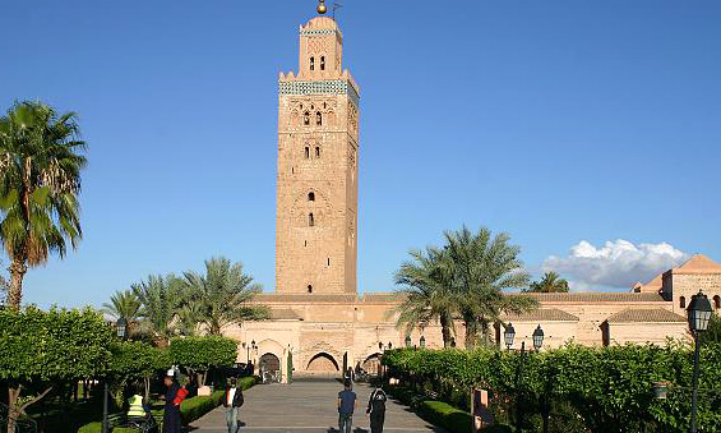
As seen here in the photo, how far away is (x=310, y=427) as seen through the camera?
77.9ft

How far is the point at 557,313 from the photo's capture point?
2290 inches

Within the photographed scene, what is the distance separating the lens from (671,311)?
58.2 m

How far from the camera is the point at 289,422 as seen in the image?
83.4 ft

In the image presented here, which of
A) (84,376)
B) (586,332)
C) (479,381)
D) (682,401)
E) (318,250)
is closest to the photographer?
(682,401)

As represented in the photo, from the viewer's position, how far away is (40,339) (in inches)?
672

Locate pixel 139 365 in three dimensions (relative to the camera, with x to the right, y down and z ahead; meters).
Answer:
(-6.46, 4.37, 27.65)

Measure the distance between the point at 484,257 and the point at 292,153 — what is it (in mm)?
39104

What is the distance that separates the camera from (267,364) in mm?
61047

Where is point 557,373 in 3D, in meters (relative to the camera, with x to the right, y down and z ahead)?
(3.54, 2.83, 16.82)

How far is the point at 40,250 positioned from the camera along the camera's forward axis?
21.9 meters

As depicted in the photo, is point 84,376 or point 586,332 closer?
point 84,376

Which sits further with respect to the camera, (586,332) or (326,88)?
(326,88)

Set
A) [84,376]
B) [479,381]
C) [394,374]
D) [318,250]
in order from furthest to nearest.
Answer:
[318,250] > [394,374] > [479,381] > [84,376]

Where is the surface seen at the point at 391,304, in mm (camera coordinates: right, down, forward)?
(2060, 5915, 63057)

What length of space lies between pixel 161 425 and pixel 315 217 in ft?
165

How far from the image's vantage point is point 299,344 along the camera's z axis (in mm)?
61360

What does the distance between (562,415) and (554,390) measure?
4.18 metres

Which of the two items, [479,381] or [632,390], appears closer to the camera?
[632,390]

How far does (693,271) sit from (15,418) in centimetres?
4968

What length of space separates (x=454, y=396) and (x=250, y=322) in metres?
31.5

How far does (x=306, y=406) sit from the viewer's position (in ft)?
104

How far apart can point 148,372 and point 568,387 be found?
1656 cm
